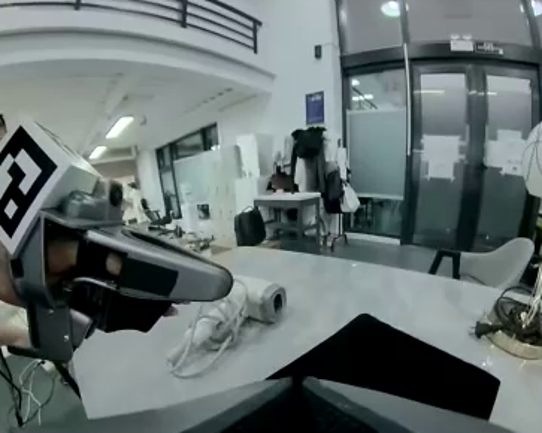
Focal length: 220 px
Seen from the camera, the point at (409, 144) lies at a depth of 262 cm.
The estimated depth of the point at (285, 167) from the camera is 329 cm.
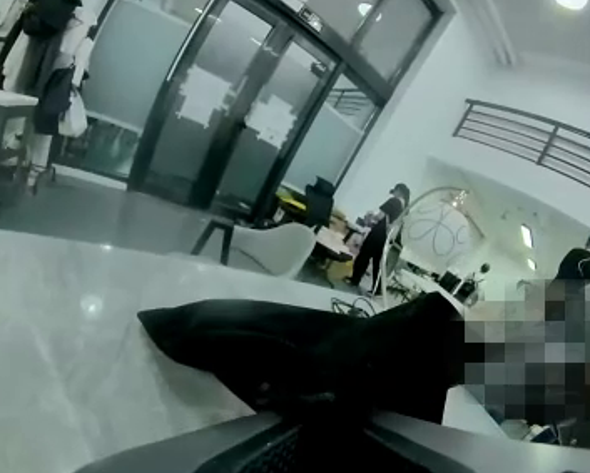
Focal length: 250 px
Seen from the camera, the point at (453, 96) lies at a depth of 352 cm.
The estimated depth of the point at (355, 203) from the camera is 368 cm.
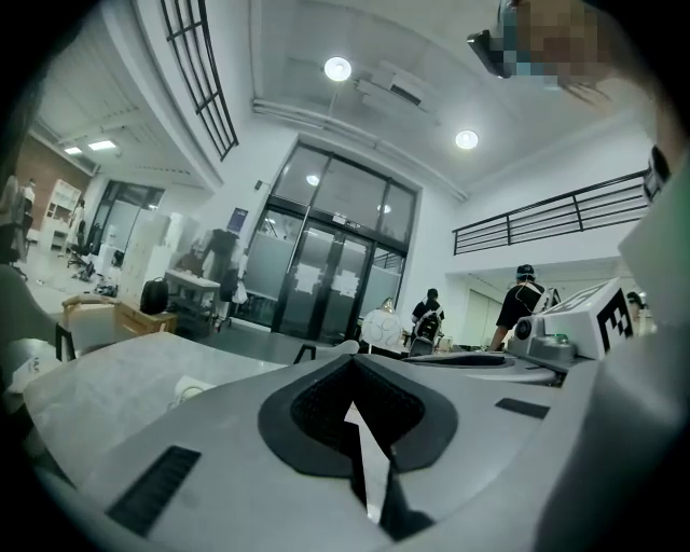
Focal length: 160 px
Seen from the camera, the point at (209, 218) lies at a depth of 245 cm.
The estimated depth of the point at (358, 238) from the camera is 364 cm.
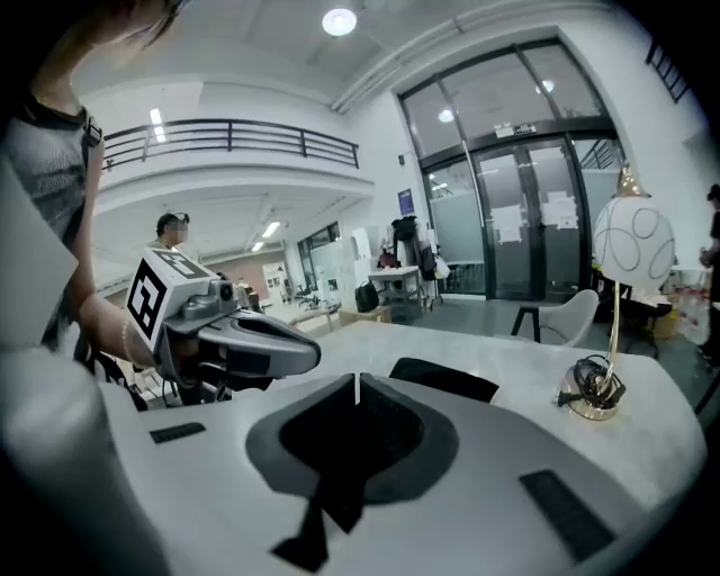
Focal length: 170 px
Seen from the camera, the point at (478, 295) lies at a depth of 266 cm.
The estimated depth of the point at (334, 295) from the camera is 527 cm.
